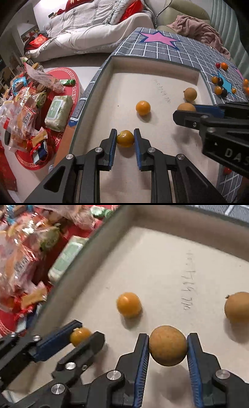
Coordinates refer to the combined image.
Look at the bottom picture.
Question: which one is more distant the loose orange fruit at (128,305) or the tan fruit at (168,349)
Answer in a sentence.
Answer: Of the two, the loose orange fruit at (128,305) and the tan fruit at (168,349), the farther is the loose orange fruit.

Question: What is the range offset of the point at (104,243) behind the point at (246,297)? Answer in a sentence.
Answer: Depth-wise, the point at (104,243) exceeds the point at (246,297) by 97 mm.

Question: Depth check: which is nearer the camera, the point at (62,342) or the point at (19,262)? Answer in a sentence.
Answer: In the depth comparison of the point at (62,342) and the point at (19,262), the closer one is the point at (62,342).

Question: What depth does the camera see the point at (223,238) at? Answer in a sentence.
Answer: The estimated depth of the point at (223,238) from the camera is 150 mm.

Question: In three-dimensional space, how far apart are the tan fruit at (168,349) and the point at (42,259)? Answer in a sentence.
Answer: The distance separating the tan fruit at (168,349) and the point at (42,259) is roughly 505 mm.

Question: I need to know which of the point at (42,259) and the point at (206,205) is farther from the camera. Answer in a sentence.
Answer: Of the point at (42,259) and the point at (206,205), the one with the larger depth is the point at (42,259).

